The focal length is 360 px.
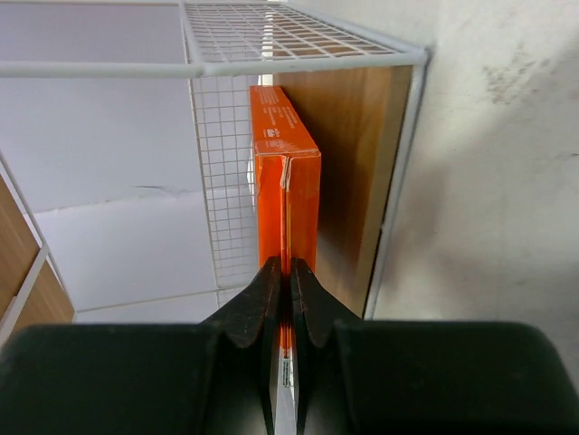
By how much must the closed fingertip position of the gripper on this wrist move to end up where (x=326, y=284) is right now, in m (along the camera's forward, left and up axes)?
(0.084, -0.028, -0.026)

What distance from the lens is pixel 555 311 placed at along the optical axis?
0.09 m

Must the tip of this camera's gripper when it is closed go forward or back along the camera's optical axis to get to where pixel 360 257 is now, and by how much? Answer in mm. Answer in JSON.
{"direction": "forward", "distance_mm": 29}

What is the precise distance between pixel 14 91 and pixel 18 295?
25.4 cm

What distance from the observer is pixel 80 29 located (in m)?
0.37

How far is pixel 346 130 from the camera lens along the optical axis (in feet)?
0.56

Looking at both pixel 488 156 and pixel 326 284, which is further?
pixel 326 284

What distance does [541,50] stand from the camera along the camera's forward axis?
0.282 feet

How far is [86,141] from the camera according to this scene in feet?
1.57

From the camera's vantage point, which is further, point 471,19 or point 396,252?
point 396,252

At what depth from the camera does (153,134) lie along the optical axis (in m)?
0.50

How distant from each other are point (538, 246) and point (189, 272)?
1.777 ft

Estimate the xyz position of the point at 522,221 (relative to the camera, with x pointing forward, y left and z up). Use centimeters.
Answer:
(9.8, -6.5, -0.1)

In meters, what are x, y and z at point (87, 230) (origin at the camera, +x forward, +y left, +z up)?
(0.580, 0.328, -0.023)

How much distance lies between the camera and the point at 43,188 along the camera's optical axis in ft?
1.74

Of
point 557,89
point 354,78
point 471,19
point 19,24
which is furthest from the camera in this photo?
point 19,24

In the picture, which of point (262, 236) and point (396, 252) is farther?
point (396, 252)

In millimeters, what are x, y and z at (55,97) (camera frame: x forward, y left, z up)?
(417, 275, 140)

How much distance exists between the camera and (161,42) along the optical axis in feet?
1.30

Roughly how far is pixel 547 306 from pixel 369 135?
0.291 feet

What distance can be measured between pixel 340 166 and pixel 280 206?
2.54 inches

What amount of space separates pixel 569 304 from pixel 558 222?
21mm

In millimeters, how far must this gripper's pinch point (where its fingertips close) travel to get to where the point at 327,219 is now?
71

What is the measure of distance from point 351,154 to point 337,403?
14.4 centimetres

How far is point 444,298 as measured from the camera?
135 mm

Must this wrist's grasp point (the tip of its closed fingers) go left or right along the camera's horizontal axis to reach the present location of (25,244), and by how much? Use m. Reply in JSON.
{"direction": "left", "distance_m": 0.227}

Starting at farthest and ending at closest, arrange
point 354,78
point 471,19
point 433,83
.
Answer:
1. point 354,78
2. point 433,83
3. point 471,19
